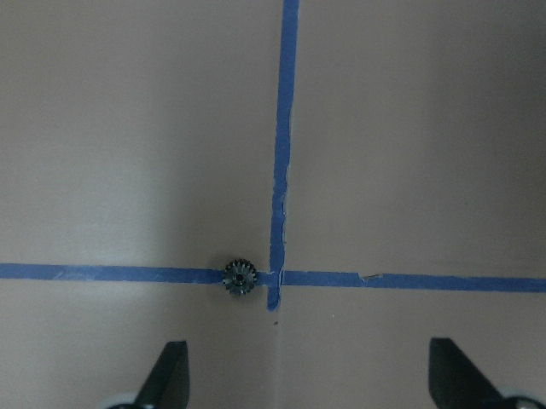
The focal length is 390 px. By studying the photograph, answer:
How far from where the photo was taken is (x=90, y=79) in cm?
23.8

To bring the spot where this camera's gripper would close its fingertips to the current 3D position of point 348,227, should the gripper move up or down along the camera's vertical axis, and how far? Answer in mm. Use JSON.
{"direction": "up", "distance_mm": 43}

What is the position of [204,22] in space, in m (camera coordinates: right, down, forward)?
(-0.043, -0.108, 0.235)

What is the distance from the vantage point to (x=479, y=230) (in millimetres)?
256

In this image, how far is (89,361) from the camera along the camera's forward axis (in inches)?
10.17

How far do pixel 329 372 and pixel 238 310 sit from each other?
75mm

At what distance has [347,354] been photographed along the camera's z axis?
0.263 metres

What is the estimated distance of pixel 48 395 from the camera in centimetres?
26.0

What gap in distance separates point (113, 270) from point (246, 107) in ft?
0.435

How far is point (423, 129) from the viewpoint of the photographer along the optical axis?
0.810ft

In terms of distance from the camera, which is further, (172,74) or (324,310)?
(324,310)

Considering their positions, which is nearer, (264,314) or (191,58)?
(191,58)

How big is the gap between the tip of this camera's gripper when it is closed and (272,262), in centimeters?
9.7

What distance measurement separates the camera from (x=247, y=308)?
0.257 m

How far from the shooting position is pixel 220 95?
241mm

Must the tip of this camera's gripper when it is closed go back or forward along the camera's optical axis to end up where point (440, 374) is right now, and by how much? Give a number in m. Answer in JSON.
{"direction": "back", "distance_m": 0.026}

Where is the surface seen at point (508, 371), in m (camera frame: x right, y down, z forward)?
(0.158, 0.114, 0.268)

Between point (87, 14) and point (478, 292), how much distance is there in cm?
30.0

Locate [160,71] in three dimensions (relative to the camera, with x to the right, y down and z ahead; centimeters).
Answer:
(-7.0, -8.0, 23.8)

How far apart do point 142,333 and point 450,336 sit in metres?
0.204

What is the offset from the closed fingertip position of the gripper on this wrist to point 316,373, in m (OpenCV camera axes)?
(0.014, 0.055, 0.103)

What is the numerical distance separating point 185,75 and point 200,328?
0.161 meters

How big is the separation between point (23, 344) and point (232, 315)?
5.40 inches

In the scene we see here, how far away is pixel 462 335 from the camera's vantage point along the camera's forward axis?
0.264 meters
